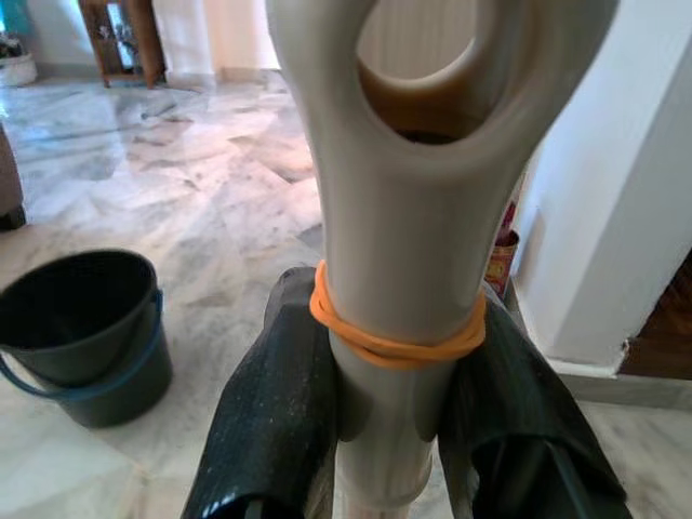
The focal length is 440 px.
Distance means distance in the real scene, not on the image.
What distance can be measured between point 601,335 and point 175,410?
2.871 ft

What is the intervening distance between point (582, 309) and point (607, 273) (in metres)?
0.087

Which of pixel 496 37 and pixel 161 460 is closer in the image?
pixel 496 37

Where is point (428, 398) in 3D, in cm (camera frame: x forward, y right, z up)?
(6.6, 1.2, -2.1)

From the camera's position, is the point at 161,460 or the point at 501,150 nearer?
the point at 501,150

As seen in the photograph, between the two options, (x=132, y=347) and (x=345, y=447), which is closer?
(x=345, y=447)

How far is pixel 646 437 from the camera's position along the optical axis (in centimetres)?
88.2

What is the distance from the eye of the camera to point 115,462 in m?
0.851

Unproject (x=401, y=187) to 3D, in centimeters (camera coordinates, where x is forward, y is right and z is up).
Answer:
(6.4, 0.8, 1.0)

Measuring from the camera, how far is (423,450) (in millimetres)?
86

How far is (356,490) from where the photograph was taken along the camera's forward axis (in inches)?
3.57

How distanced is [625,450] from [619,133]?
60.4cm

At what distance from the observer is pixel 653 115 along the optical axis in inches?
24.48

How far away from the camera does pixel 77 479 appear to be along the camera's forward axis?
32.65 inches

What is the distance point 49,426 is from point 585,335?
1.094m

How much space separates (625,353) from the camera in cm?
86.2

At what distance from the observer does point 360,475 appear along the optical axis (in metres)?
0.087
